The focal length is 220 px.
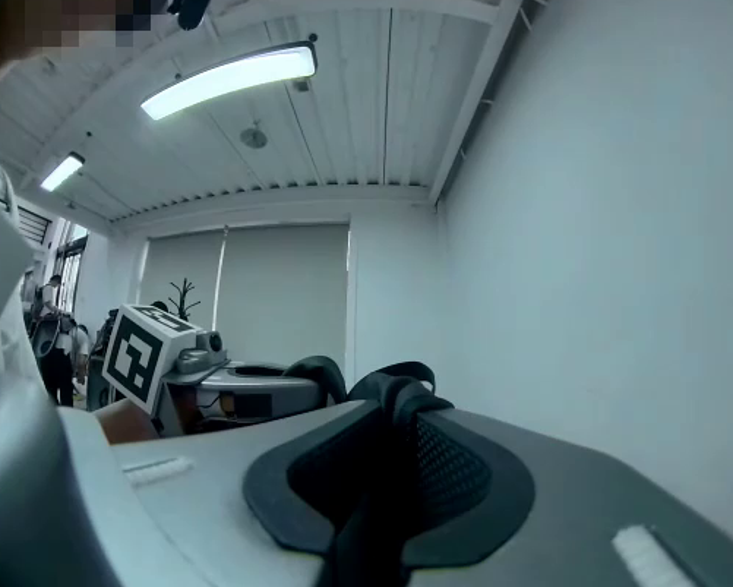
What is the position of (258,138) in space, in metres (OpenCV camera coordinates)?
(-0.839, -1.152, 1.417)

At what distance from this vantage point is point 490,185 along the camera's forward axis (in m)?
1.30

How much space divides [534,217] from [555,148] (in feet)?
1.11

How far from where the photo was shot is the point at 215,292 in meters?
2.81

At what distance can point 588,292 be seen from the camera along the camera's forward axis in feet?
1.80

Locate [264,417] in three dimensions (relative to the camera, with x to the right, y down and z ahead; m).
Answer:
(-0.083, 0.096, 0.156)

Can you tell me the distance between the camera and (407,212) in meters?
2.56

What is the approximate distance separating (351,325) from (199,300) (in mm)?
2255

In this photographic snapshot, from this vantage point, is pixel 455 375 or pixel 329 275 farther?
pixel 329 275

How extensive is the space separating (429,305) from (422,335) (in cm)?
34.1

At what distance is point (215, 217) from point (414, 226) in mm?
2772

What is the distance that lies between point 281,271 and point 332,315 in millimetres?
881

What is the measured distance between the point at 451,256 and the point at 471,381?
48.58 inches

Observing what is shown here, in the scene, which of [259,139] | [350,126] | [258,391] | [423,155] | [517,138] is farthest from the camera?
[423,155]

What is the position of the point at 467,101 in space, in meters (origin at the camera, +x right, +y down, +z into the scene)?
(0.642, -1.325, 1.136)

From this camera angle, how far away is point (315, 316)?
2.59 metres

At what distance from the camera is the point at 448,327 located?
2.11 m

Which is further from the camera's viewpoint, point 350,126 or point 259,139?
point 350,126

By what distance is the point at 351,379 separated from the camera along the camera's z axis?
2270 mm

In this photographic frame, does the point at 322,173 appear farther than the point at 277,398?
Yes

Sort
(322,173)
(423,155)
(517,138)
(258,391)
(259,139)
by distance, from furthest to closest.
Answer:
(322,173)
(423,155)
(259,139)
(517,138)
(258,391)

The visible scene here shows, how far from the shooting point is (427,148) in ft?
6.28

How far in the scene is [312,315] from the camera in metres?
2.60
